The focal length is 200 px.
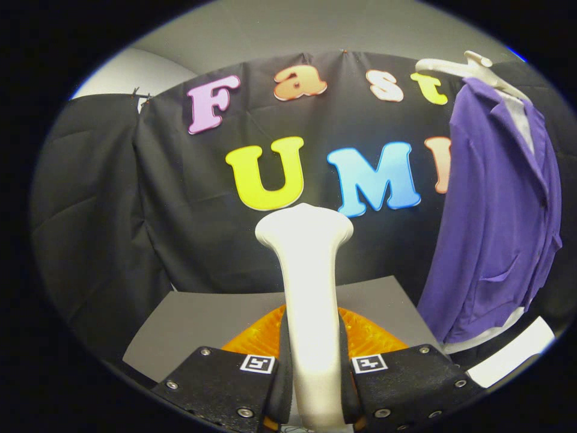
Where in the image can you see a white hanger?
(469,69)

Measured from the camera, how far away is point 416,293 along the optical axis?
0.792 m

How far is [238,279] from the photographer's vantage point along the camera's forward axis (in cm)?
80.0

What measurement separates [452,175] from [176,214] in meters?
0.883

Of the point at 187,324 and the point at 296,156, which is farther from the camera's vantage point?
the point at 296,156

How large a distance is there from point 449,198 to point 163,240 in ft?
3.158

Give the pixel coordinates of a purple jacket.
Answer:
[494,222]

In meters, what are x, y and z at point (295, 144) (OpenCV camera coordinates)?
(0.020, -0.326, 0.733)

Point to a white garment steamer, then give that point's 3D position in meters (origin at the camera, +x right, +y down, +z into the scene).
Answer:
(308, 282), at (0.012, 0.049, 0.119)

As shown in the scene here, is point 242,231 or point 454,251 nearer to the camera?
point 454,251

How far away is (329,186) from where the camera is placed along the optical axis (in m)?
0.756

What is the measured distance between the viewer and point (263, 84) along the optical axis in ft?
2.214

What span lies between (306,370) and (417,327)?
23.0 cm

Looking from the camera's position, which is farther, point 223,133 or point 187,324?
point 223,133

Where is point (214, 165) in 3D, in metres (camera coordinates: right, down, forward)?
(-0.296, -0.233, 0.722)

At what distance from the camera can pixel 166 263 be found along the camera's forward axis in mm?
743

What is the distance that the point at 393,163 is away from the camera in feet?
2.284

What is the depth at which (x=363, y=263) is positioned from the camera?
2.571ft

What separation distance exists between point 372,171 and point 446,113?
0.623m

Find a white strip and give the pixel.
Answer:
[515,358]

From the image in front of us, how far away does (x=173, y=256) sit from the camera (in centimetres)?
75.6
